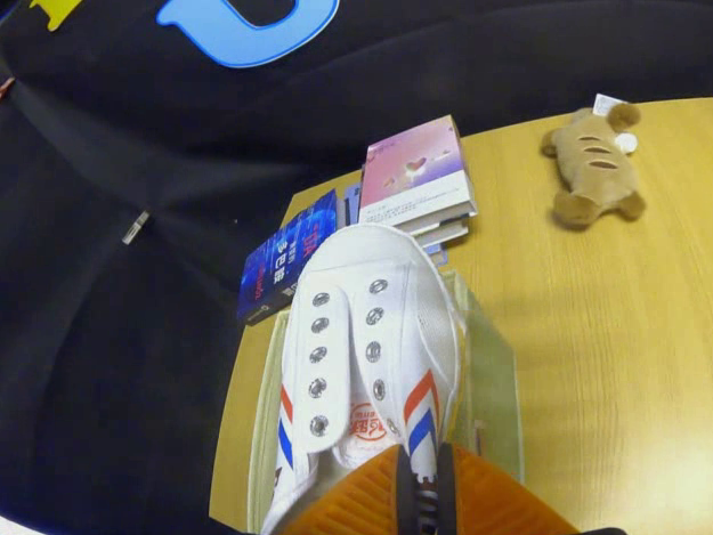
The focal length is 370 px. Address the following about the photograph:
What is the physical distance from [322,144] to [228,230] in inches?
15.98

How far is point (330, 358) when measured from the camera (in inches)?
5.94

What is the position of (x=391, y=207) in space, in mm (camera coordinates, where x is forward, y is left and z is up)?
(490, -45, 92)

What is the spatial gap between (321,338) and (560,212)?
14.99 inches

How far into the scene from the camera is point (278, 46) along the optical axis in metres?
0.580

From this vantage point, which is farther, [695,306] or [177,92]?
[177,92]

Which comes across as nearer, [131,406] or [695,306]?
[695,306]

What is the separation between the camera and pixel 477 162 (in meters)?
0.624

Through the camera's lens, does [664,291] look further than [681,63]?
No

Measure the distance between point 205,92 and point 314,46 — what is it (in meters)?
0.265

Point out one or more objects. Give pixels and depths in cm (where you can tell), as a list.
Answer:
- white shoe [369, 351]: 15.0 cm
- dark blue book [283, 266]: 63.0 cm
- brown plush toy [591, 169]: 38.3 cm
- clear storage box [488, 386]

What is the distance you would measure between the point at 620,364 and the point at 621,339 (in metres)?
0.031

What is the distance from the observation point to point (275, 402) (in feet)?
1.028

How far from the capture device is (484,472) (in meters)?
0.102

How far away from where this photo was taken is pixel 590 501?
220 mm

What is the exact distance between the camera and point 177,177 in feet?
2.895

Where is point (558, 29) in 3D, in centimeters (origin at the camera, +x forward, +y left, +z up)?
(45.4, -31.4, 49.6)

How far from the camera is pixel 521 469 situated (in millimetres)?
277
